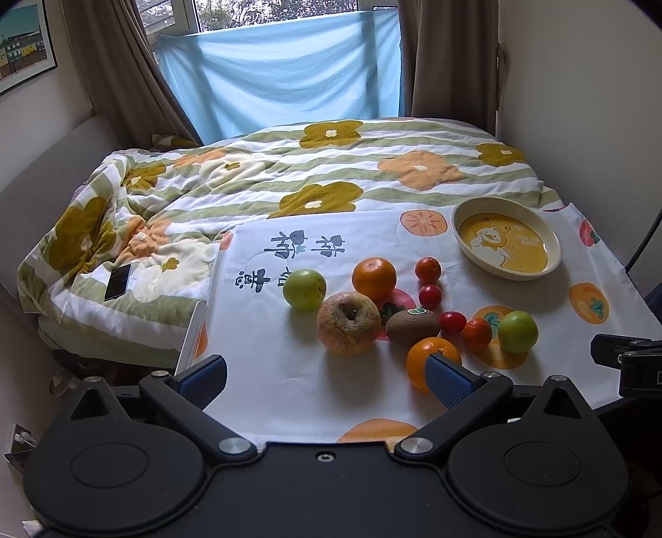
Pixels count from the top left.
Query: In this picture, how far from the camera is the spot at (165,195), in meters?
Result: 1.039 m
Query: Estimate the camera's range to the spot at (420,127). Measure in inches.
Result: 46.4 in
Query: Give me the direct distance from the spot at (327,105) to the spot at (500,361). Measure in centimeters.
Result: 161.4 cm
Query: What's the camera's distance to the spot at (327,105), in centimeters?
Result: 149.5 cm
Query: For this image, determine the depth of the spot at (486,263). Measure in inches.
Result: 15.2 in
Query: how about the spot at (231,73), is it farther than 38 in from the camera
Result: yes
